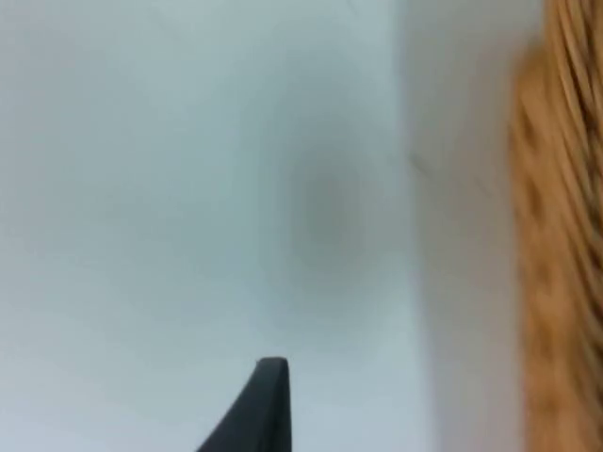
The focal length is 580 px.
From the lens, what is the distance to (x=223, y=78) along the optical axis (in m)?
0.215

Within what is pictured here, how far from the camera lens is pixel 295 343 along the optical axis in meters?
0.222

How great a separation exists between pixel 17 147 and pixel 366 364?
0.490 ft

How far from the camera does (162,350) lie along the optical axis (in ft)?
0.689

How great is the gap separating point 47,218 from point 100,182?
0.071ft

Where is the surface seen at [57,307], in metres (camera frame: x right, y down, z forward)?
(-0.086, 0.025, 0.202)

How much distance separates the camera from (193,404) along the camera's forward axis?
0.212 m

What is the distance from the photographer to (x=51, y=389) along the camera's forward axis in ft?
0.662

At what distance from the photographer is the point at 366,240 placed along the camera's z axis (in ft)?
0.751

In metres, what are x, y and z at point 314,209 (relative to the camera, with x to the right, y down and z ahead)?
(0.004, -0.010, 0.224)

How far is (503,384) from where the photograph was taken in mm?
241

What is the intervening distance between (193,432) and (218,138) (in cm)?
10.8

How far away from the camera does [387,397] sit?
230 millimetres

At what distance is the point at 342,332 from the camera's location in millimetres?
226

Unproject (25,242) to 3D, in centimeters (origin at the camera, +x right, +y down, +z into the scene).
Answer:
(-9.5, 0.2, 19.9)

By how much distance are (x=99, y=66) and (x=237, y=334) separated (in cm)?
10.8

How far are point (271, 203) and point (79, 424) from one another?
0.338 feet

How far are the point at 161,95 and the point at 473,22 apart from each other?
0.130 m
